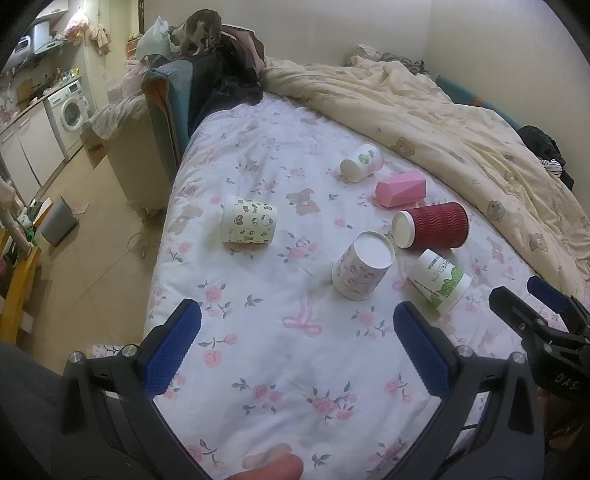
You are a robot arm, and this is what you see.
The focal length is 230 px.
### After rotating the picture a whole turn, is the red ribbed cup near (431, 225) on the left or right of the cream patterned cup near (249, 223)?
right

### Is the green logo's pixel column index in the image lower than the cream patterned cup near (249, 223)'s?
no

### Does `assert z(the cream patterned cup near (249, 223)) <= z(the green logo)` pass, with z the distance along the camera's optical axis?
yes

